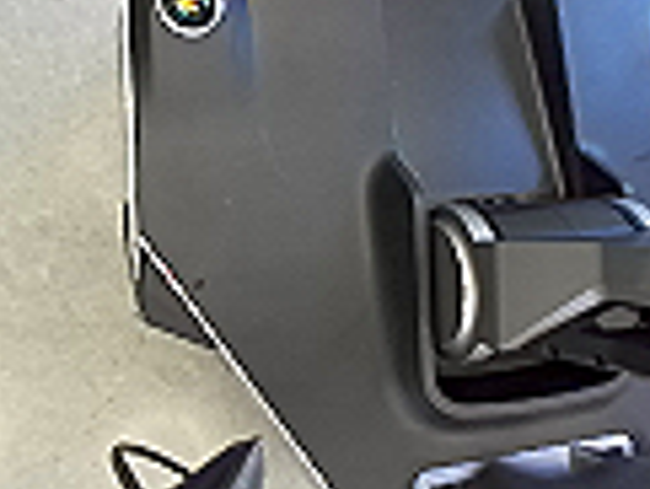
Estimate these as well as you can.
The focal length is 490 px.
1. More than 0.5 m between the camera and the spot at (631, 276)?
No
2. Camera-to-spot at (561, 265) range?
Measured from the camera, the spot at (561, 265) is 0.294 m away.
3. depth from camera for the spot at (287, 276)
The range from the camera to the spot at (287, 276) is 0.399 m.
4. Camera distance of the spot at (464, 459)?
The camera is separated from the spot at (464, 459) by 0.417 m.
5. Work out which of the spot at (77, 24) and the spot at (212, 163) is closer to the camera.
In this photo, of the spot at (77, 24) and the spot at (212, 163), the one closer to the camera is the spot at (212, 163).
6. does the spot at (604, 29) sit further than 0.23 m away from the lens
Yes
